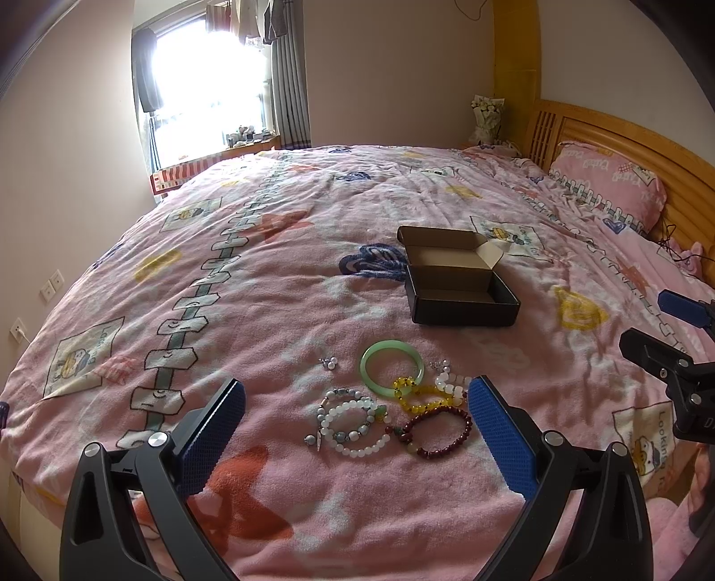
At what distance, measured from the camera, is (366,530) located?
176 mm

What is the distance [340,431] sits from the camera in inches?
9.98

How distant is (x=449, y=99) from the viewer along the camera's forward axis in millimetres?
1572

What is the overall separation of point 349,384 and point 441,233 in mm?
346

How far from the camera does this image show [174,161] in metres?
2.178

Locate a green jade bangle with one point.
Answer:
(391, 368)

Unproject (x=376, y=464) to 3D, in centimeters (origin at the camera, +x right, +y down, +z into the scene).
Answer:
(1.9, 14.8, 22.9)

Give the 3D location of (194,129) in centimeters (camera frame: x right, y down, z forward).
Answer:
(-169.3, -186.1, 206.1)

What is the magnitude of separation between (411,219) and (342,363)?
1.373ft

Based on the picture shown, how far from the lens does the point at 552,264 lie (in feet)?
1.564

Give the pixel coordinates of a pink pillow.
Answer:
(607,183)

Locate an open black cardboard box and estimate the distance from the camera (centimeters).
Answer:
(460, 286), 42.0 centimeters

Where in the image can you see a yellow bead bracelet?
[420, 397]

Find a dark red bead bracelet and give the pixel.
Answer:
[440, 431]

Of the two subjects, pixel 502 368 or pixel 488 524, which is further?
pixel 502 368

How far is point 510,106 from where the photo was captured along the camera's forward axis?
137.4 centimetres

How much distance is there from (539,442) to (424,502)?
0.185 meters

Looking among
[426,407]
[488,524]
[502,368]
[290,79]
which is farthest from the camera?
[290,79]

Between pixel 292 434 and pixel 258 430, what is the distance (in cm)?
3.6

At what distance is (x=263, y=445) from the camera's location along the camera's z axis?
23.9cm

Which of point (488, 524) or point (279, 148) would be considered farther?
point (279, 148)

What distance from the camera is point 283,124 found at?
2089 millimetres
